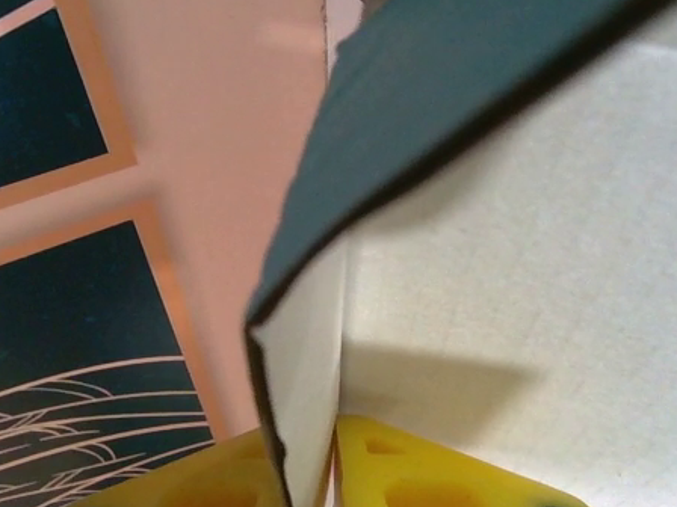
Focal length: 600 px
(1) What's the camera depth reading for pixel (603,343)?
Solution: 8.6 centimetres.
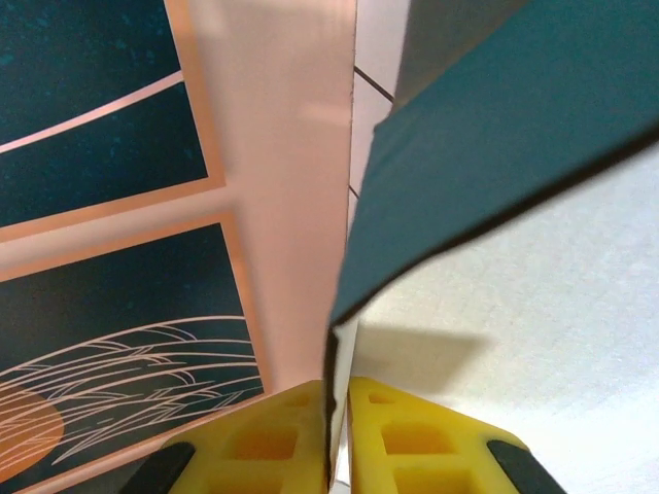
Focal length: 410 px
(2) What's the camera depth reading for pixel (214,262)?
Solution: 34.6 centimetres.
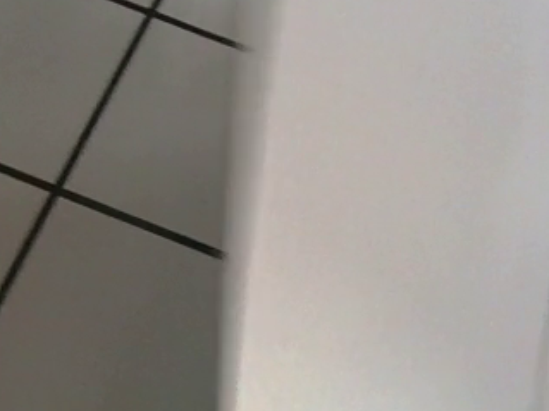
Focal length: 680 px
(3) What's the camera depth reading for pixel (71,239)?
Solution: 26.1 centimetres.
